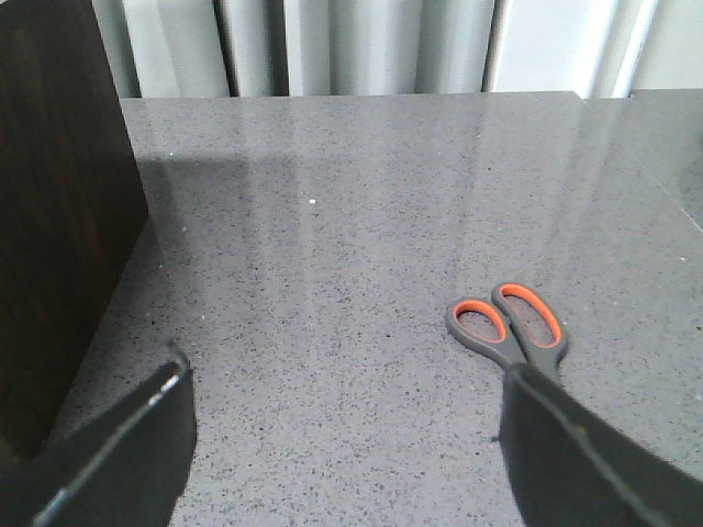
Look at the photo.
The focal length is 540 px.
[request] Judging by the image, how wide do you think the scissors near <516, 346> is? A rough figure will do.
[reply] 3 inches, roughly.
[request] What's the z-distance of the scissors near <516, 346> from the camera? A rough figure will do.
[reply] 14 inches, roughly.
